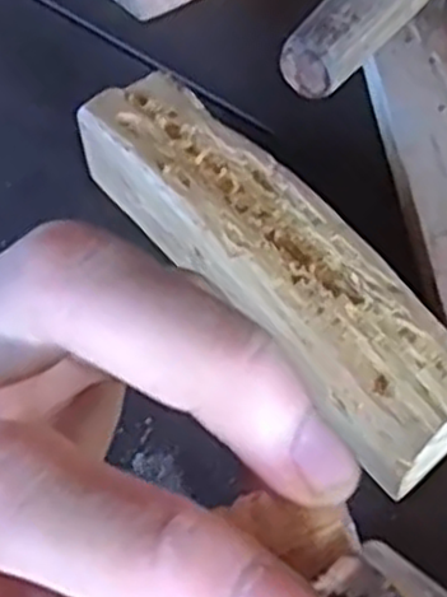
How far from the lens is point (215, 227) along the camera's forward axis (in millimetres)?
348

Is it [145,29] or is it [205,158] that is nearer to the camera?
[205,158]

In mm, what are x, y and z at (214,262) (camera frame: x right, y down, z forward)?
(-3, -14, 350)

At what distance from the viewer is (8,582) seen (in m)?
0.163

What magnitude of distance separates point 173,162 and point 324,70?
7.4cm

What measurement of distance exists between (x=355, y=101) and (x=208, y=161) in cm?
10.7

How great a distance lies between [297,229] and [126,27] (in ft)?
0.660

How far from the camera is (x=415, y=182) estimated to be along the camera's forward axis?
1.268 feet

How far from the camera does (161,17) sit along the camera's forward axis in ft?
1.621

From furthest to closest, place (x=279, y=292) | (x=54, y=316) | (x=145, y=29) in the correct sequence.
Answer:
1. (x=145, y=29)
2. (x=279, y=292)
3. (x=54, y=316)

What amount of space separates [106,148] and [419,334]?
156mm

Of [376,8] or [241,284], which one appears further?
[376,8]

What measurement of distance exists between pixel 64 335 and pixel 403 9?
32.7 cm

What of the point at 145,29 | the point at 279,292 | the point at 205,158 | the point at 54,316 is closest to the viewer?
the point at 54,316

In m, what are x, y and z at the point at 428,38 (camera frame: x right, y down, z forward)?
(0.101, -0.128, 0.438)

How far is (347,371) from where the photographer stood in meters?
0.323

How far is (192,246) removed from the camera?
1.191 ft

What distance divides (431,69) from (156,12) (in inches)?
6.26

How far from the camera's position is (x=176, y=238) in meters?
0.370

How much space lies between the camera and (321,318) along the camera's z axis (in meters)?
0.328

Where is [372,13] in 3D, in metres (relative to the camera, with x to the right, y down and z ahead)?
(0.065, -0.124, 0.387)

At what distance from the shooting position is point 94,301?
0.403 feet

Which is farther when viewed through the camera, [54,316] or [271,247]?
[271,247]
